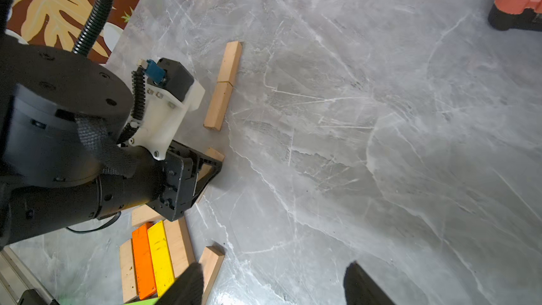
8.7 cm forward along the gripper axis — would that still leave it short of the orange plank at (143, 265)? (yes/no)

yes

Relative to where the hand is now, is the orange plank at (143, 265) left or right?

It's left for the orange plank at (143, 265).

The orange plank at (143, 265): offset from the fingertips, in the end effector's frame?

Move the gripper 18.1 cm left, 17.6 cm down and 13.7 cm forward.

